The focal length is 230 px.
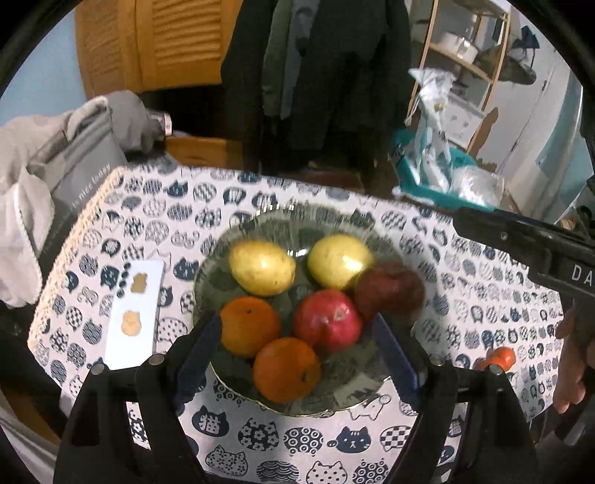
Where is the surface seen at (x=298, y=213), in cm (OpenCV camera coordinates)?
(0.4, -5.5, 33.1)

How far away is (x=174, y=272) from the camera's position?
0.924 ft

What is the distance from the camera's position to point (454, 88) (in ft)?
1.731

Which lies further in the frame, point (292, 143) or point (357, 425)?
point (292, 143)

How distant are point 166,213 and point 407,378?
36.9 cm

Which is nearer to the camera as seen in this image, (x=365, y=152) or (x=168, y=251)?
(x=168, y=251)

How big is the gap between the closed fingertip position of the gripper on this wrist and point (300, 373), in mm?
77

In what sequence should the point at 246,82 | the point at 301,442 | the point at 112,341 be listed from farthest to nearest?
the point at 246,82 > the point at 112,341 > the point at 301,442

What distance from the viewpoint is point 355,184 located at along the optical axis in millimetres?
726

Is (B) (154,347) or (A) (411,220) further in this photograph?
(A) (411,220)

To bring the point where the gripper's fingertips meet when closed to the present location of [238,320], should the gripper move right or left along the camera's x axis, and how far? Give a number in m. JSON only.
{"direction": "left", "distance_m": 0.054}

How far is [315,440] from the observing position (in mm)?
176

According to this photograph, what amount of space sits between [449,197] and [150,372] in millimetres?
614

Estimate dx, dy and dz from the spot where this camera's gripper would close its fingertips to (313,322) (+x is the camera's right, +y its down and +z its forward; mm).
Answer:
(17, 32, 76)

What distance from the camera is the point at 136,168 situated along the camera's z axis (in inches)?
13.68

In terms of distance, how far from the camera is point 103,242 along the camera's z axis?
0.893 ft

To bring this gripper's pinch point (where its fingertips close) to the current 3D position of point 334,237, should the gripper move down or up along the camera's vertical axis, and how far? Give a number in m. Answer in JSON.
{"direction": "up", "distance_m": 0.050}

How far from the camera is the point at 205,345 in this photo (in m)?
0.092

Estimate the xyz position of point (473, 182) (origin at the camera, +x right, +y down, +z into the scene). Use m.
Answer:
(0.504, -0.195, 0.482)

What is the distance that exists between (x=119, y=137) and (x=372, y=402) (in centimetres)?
80.8

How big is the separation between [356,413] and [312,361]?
0.327 ft

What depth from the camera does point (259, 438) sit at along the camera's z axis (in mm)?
174

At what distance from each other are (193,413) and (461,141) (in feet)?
3.285

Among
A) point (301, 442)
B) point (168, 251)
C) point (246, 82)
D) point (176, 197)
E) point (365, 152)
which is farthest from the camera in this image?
point (365, 152)

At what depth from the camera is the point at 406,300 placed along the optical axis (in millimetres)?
181

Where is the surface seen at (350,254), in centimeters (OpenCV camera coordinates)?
(5.9, 0.3, 24.4)

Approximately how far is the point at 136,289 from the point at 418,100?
0.635 metres
